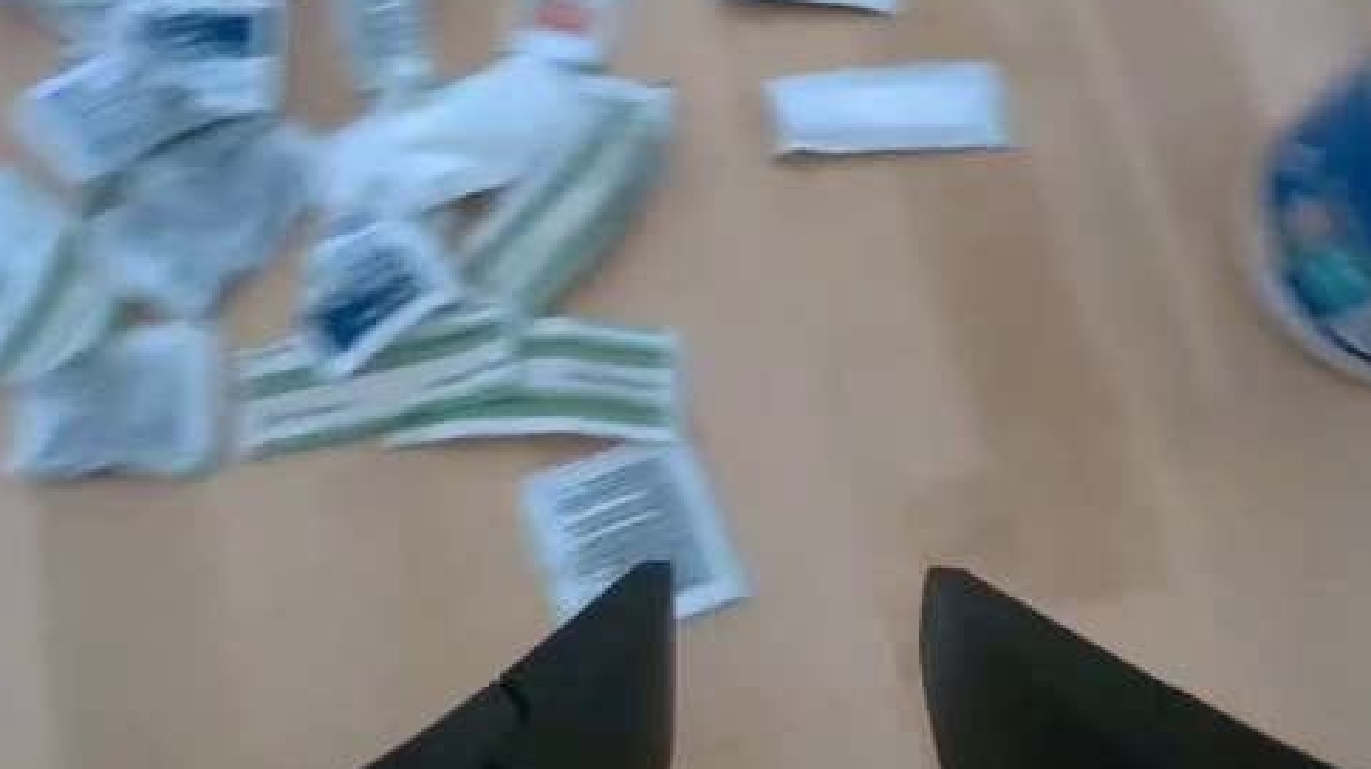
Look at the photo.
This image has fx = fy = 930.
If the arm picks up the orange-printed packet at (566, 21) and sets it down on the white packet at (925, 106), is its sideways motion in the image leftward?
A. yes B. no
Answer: B. no
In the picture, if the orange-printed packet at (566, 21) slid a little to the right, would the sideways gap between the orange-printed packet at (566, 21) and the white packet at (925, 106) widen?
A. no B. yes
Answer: A. no
